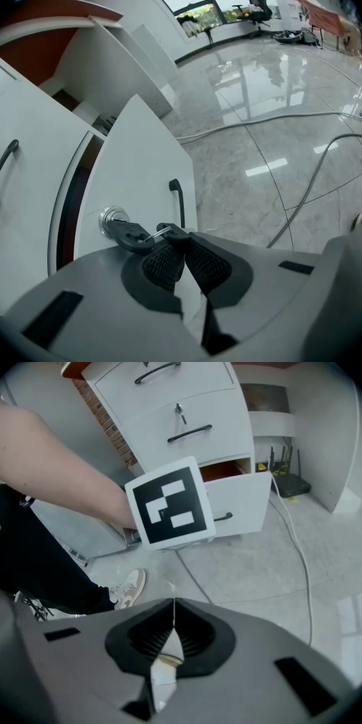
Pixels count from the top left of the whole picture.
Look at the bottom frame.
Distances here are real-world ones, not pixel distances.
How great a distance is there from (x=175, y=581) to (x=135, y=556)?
284mm

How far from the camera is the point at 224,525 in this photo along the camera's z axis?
0.282 metres

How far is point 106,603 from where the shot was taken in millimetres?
300

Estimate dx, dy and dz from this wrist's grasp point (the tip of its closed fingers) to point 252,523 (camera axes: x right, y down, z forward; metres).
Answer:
(0.208, -0.109, 0.155)

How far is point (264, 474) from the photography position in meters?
0.158

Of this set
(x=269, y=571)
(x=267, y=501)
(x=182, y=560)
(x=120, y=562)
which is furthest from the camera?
(x=120, y=562)

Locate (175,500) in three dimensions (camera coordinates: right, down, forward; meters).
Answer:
(-0.004, -0.031, 0.076)

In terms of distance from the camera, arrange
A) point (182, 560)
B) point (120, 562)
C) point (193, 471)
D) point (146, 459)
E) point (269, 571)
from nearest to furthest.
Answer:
point (193, 471) < point (146, 459) < point (269, 571) < point (182, 560) < point (120, 562)

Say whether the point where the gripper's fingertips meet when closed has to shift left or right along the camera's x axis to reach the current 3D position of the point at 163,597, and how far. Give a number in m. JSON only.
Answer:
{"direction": "left", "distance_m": 0.049}

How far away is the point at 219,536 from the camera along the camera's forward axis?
1.062 ft

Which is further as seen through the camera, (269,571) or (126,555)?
(126,555)

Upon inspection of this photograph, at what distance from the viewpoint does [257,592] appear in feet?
0.874

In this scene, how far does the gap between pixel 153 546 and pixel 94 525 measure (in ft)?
1.623

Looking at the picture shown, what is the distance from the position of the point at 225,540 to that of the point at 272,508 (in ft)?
1.000

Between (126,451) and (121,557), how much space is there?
0.781 m

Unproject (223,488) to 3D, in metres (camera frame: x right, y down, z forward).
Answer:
(0.087, -0.110, 0.199)

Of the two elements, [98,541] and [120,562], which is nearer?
[98,541]

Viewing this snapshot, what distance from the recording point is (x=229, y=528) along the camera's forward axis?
290 millimetres

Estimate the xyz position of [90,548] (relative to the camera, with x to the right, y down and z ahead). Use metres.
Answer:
(-0.591, 0.034, 0.564)

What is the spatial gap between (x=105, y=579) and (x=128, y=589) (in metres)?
0.285

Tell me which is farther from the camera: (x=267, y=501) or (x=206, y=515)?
(x=267, y=501)

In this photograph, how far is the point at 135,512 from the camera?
8.2 cm

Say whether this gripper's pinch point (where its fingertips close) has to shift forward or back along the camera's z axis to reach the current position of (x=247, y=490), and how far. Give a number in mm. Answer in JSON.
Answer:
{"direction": "forward", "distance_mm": 85}

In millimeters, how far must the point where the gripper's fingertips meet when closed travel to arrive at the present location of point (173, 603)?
12

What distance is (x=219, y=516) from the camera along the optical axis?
10.25 inches

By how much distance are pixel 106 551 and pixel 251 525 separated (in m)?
0.745

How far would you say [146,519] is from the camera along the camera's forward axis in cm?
8.3
